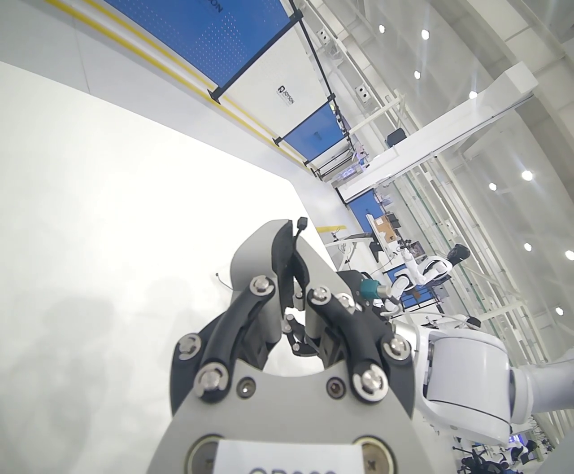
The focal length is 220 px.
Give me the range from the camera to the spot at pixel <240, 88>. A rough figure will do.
roughly 227 cm
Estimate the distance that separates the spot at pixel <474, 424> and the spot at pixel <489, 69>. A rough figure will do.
roughly 608 cm
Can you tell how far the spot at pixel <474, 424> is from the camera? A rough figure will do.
roughly 17 cm
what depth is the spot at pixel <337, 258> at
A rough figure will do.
roughly 330 cm
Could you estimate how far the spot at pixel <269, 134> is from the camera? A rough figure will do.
roughly 329 cm
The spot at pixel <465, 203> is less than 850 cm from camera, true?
yes
